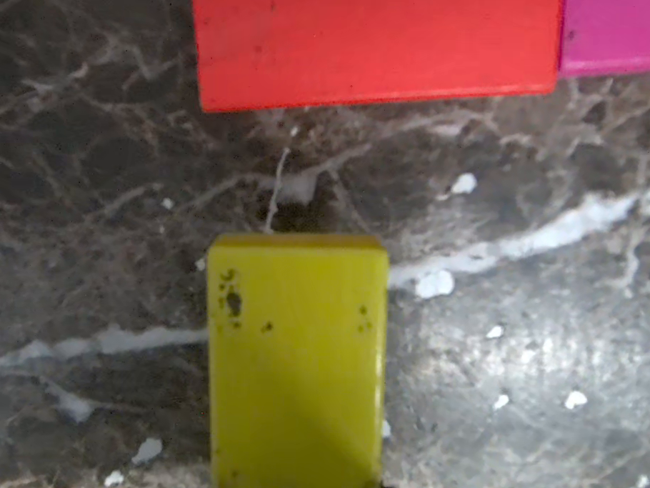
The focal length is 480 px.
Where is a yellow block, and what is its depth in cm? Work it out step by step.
Location: (298, 289)
Edge pixels: (211, 457), (380, 457)
Size in pixels = 380 - 211 = 169 px
Real size ≈ 2.8 cm
Depth = focal length · real size / size in pixels = 480 · 2.8 / 169 = 8.0 cm
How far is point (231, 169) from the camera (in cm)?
10.0
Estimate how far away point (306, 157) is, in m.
0.10
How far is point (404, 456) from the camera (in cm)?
11.3
